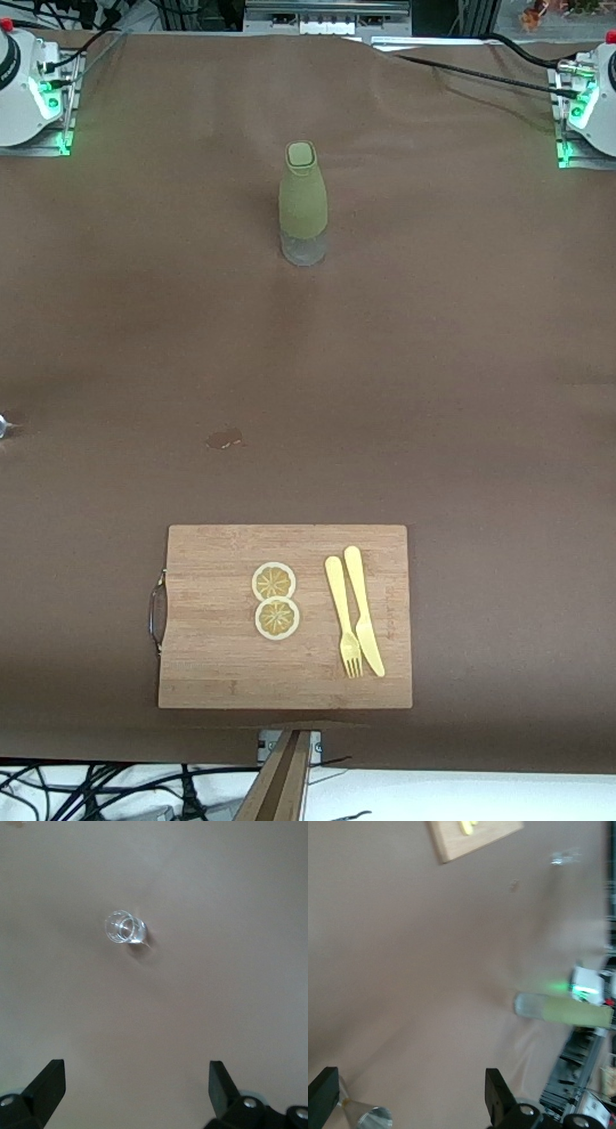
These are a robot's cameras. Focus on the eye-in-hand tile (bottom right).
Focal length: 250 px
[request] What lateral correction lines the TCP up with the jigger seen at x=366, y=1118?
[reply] Left: 61 millimetres.
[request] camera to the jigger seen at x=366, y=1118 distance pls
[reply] Around 278 millimetres.
